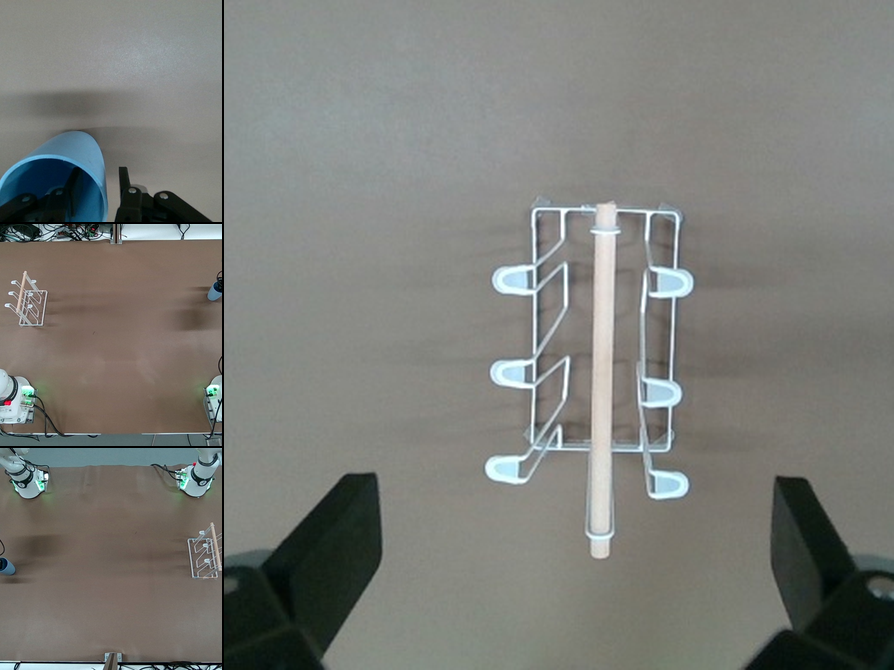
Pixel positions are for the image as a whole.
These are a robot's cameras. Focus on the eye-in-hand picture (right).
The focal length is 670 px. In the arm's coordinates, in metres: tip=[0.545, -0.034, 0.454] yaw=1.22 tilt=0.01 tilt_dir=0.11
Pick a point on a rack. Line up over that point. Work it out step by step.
Rack: pixel (659, 393)
Spot straight below the gripper: (600, 317)
Error right in the picture ≈ 0.040 m
Error up in the picture ≈ -0.060 m
Picture right, in the arm's axes = (cos(yaw), sin(yaw)) = (cos(1.22), sin(1.22)) = (0.344, 0.939)
Picture up, in the arm's axes = (-sin(yaw), cos(yaw)) = (-0.939, 0.344)
Move = error right * picture right + error up * picture up = 0.040 * (0.344, 0.939) + (-0.060) * (-0.939, 0.344) = (0.070, 0.017) m
Goal = tip + move = (0.545, -0.034) + (0.070, 0.017) = (0.615, -0.017) m
Distance to move = sqrt(0.070^2 + 0.017^2) = 0.072 m
Already lined up (within 0.02 m)? 0.072 >= 0.02, so no
